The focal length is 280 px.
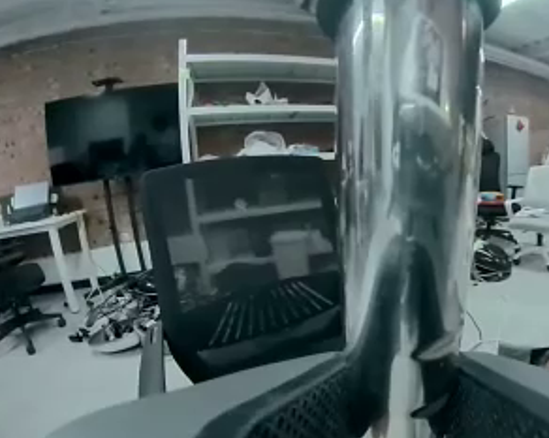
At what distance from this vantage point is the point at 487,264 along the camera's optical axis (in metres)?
1.75

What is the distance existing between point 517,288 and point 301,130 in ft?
8.60

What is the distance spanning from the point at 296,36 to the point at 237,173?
9.625 ft

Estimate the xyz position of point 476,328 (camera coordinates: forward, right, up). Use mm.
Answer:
(1258, 1075, -645)

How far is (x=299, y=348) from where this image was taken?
2.585ft

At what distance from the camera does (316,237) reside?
2.563 ft

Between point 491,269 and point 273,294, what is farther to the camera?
point 491,269

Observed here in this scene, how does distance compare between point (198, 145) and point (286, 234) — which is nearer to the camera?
point (286, 234)

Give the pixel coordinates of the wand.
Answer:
[403,230]

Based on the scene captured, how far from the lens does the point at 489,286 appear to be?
1631 millimetres

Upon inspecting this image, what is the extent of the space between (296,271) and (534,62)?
214.10 inches

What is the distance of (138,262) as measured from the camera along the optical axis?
2998 mm

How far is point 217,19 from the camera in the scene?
2.88 meters

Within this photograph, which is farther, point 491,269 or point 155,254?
point 491,269

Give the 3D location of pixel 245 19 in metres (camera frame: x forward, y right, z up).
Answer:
(2.910, -0.463, 2.133)

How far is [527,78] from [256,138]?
499.6cm

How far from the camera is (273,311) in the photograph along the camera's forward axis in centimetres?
74.5

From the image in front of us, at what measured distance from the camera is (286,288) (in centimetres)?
75.5
